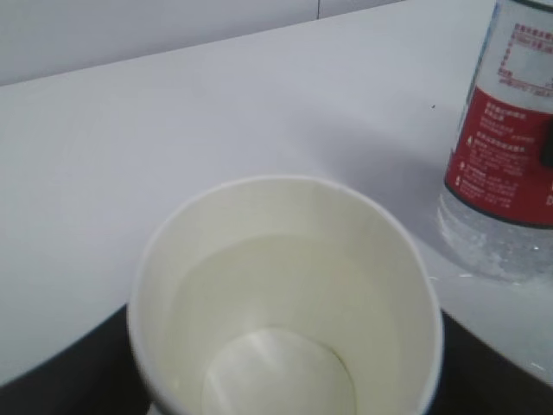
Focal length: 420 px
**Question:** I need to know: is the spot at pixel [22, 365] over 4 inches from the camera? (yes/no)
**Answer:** Yes.

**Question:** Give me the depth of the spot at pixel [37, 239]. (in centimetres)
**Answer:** 20.9 centimetres.

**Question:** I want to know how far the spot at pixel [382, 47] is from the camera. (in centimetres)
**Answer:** 48.0 centimetres.

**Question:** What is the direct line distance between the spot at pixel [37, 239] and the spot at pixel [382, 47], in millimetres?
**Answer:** 404 millimetres.

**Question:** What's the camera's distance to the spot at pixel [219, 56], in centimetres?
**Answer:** 40.7 centimetres.

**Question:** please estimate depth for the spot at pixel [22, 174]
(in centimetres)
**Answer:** 24.2 centimetres.

